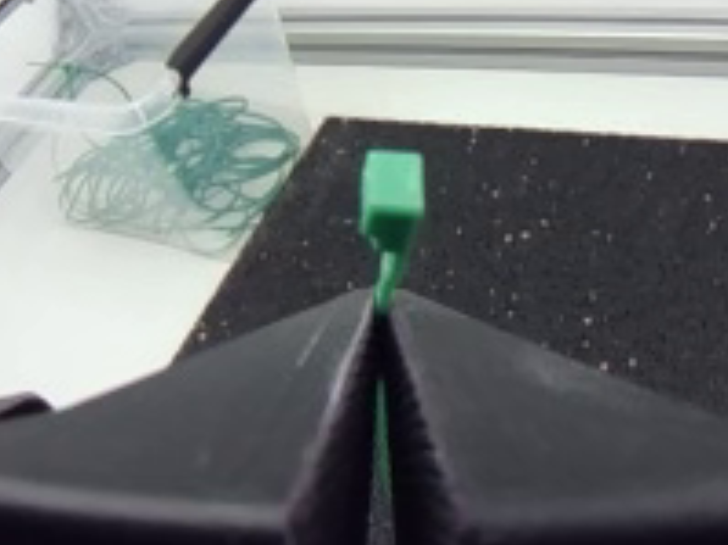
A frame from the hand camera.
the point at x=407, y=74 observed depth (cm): 71
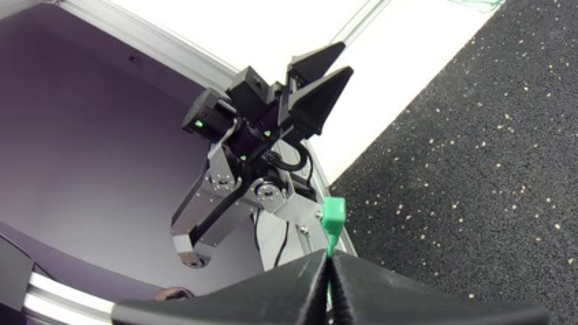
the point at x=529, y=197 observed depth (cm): 27
